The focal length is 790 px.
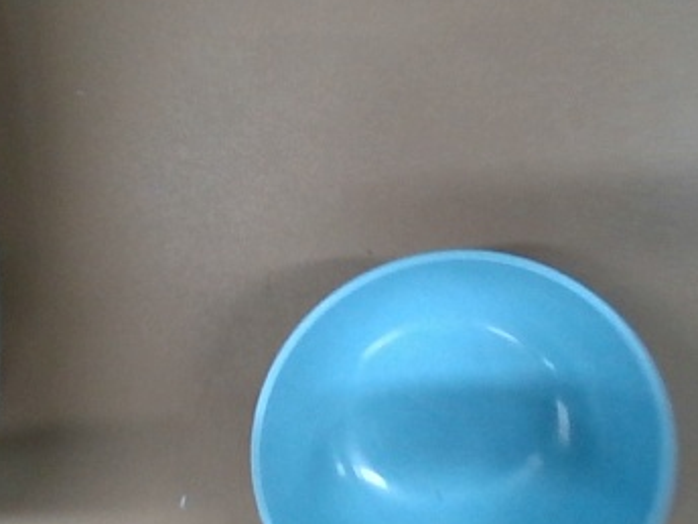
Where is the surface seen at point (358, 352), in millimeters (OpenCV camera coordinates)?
(3, 33, 283)

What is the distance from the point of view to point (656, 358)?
297mm

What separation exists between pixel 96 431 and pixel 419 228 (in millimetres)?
148

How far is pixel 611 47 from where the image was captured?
0.29 metres

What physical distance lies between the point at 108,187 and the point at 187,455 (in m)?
0.11

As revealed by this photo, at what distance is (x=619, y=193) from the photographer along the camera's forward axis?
0.963 ft

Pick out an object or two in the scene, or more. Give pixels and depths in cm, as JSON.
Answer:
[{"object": "blue bowl", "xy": [465, 447], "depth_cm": 29.2}]

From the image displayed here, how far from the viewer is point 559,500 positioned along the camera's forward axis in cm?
28.0

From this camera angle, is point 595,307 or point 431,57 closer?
point 595,307

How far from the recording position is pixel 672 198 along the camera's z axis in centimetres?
29.3

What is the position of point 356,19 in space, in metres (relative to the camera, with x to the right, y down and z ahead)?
(0.003, -0.089, 0.292)

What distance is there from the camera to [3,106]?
0.30m

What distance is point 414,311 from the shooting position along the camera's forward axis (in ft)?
0.91

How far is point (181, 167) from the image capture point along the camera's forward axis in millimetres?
296

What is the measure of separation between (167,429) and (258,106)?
5.06 inches

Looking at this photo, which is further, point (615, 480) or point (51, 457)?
point (51, 457)

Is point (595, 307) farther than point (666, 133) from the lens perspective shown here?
No

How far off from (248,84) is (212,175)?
0.120 ft
